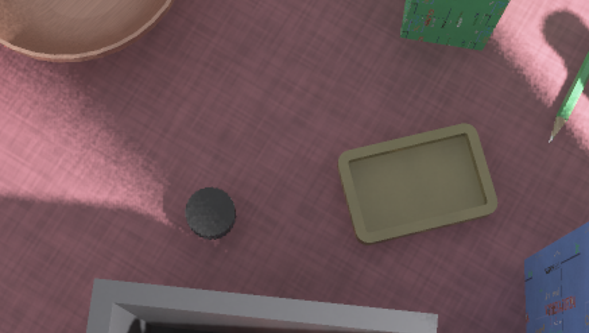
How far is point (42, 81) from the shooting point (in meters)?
0.76

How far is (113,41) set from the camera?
2.448 ft

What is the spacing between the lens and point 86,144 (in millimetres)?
745

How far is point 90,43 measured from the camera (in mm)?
751

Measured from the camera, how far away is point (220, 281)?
721 millimetres

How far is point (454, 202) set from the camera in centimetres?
73.4

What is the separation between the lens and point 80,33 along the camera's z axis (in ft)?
2.50
